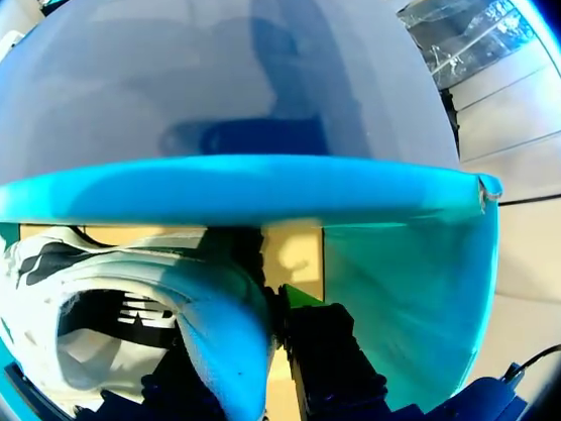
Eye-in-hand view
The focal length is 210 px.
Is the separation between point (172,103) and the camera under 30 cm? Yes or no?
yes
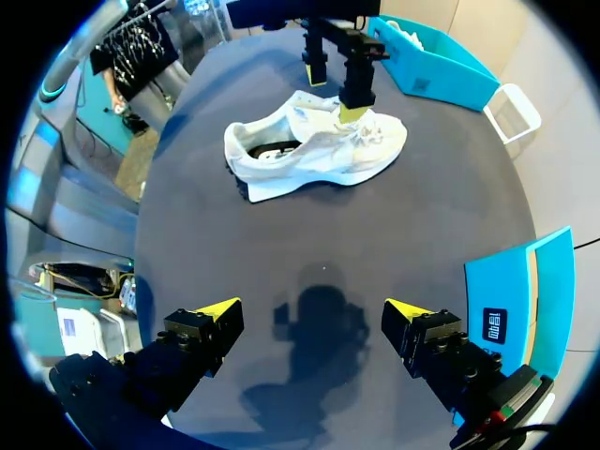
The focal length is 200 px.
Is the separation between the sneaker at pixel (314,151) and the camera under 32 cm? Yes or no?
yes
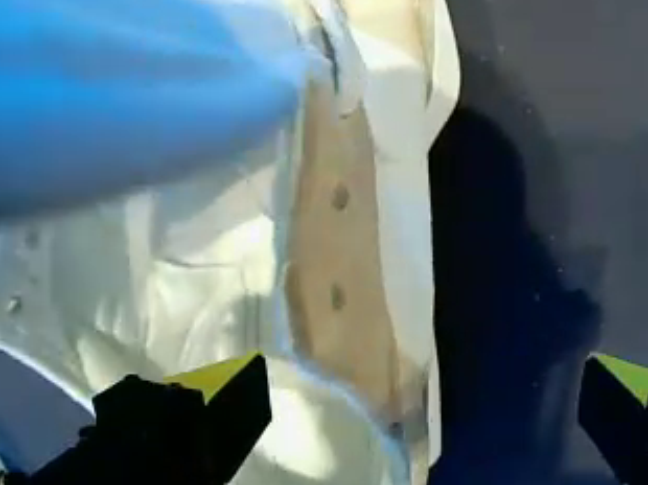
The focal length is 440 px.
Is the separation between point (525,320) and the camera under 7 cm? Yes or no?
no
